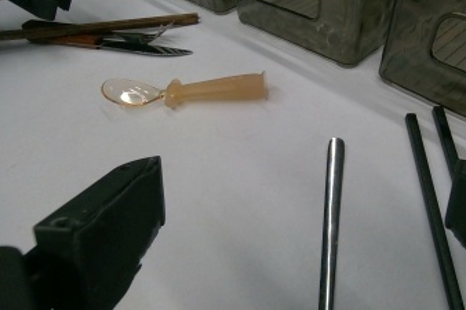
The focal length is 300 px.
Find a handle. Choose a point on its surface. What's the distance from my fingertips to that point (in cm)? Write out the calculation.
Where the fingertips would meet: pixel (297, 162), depth ≈ 11.2 cm
Handle: pixel (243, 86), depth ≈ 22.3 cm
Ahead = object depth − fingertip depth = 22.3 − 11.2 = 11.1 cm
Right of the fingertips ≈ -3.2 cm
Down from the fingertips ≈ -5.0 cm
Straight-line distance = √(ahead² + right² + down²) = √(11.1² + (-3.2)² + (-5.0)²) = 12.6 cm
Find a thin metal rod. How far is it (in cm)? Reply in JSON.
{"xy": [335, 152], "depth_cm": 18.8}
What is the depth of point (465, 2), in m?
0.158
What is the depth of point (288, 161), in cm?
18.7
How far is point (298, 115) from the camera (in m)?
0.214
